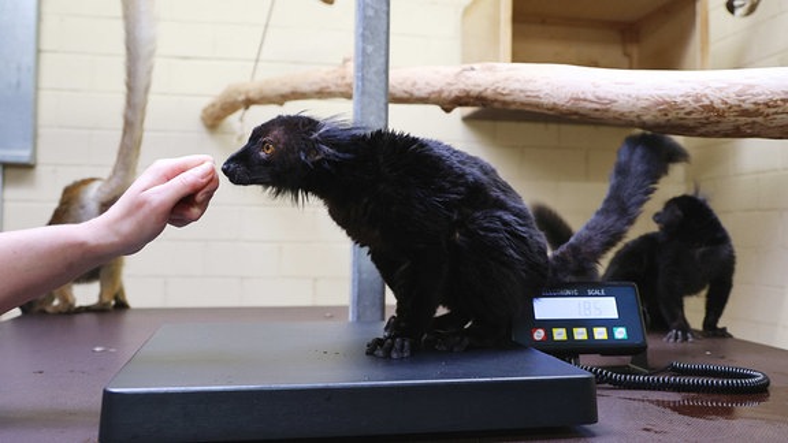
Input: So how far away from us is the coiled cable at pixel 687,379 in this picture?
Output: 1.45m.
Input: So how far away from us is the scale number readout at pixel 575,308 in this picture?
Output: 1.52m.
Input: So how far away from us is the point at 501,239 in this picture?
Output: 1.46m.
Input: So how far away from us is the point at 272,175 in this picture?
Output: 1.44m.
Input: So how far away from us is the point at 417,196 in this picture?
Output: 1.41m.
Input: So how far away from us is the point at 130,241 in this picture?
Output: 1.24m.
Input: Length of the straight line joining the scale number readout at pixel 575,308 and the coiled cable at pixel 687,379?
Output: 0.18m.
